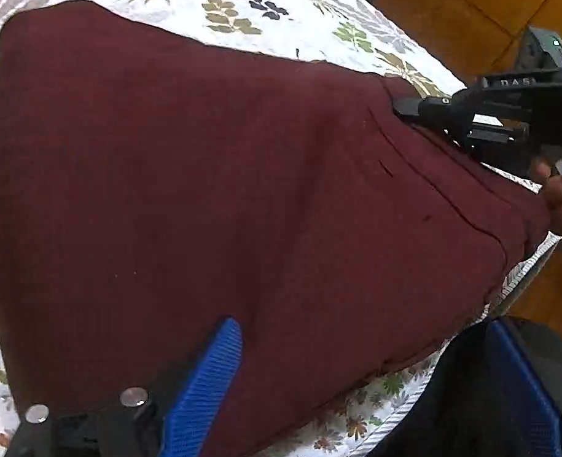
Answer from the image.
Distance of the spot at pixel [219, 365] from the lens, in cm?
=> approximately 10.3 centimeters
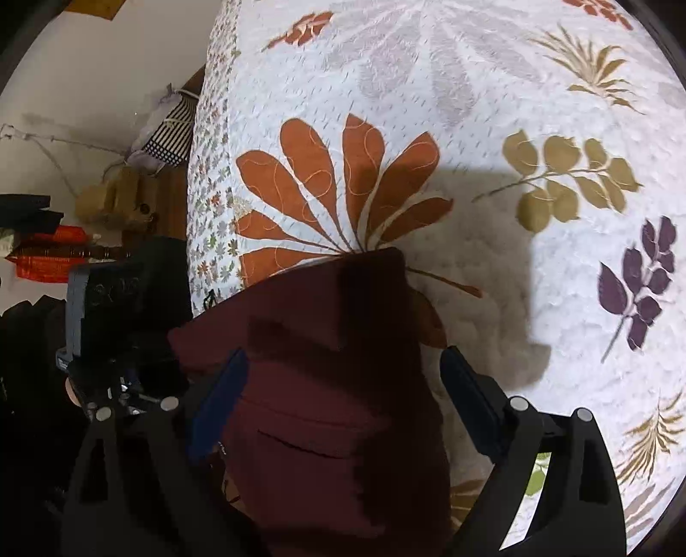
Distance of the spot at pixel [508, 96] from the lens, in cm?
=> approximately 10.3 centimeters
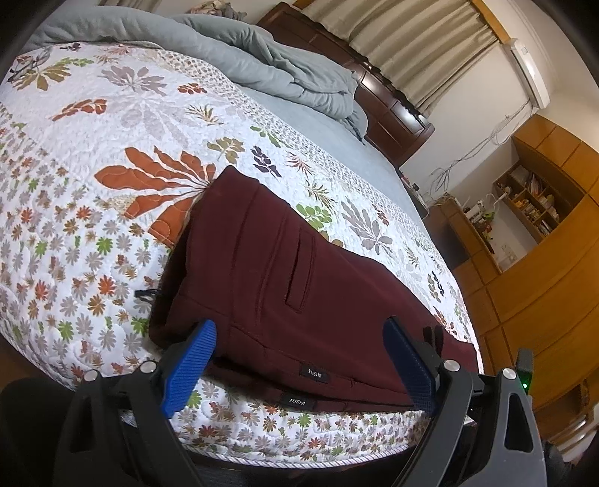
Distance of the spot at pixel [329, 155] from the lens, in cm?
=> approximately 72.9 centimeters
